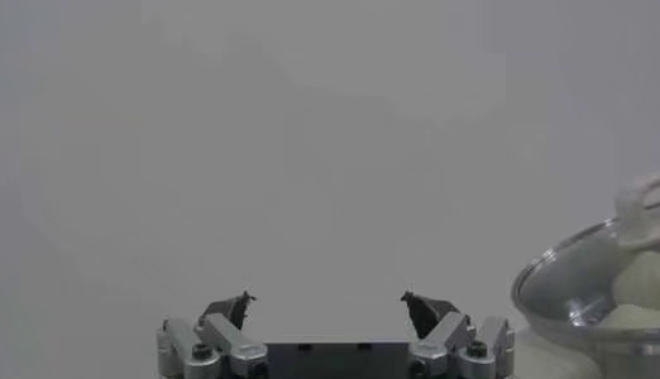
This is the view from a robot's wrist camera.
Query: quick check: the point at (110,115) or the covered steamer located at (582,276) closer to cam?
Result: The covered steamer located at (582,276).
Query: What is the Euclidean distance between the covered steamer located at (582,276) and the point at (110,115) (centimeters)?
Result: 65.0cm.
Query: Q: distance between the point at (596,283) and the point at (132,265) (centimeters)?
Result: 61.2cm.
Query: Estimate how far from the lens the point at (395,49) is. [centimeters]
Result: 60.4cm.
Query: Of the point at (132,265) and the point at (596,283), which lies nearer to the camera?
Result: The point at (596,283).
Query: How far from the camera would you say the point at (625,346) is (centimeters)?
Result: 25.9cm.
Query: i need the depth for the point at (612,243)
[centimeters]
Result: 44.8cm.
